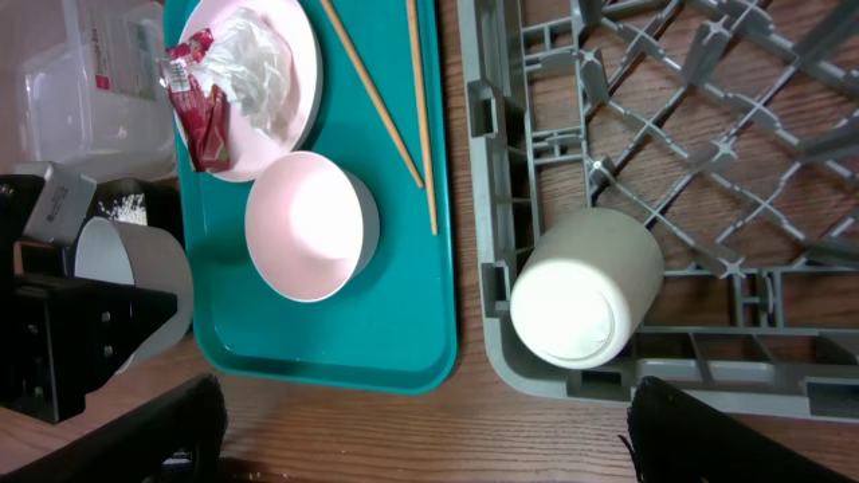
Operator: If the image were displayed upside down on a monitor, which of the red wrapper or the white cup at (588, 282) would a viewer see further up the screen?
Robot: the white cup
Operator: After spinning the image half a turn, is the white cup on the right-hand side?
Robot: no
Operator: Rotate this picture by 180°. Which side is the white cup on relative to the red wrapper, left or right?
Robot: left
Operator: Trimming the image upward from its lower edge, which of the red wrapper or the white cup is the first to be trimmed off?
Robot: the white cup
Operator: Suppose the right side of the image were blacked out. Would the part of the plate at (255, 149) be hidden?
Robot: no
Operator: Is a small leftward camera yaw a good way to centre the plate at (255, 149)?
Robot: yes
